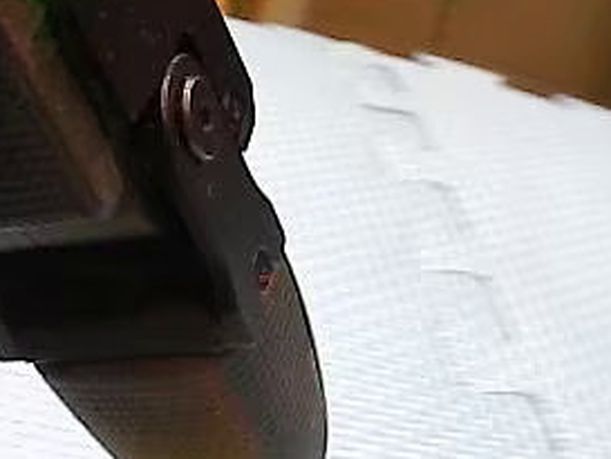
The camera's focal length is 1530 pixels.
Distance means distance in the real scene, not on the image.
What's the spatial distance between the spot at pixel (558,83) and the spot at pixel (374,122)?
214.1 centimetres
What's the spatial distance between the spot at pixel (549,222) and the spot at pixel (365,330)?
11.2 centimetres
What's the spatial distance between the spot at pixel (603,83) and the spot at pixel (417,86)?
211.7 centimetres
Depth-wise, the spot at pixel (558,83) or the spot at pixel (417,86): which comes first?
The spot at pixel (417,86)
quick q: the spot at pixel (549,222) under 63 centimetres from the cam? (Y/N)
Y
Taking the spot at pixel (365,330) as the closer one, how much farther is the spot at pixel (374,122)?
12.9 centimetres
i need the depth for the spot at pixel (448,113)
48.0 centimetres
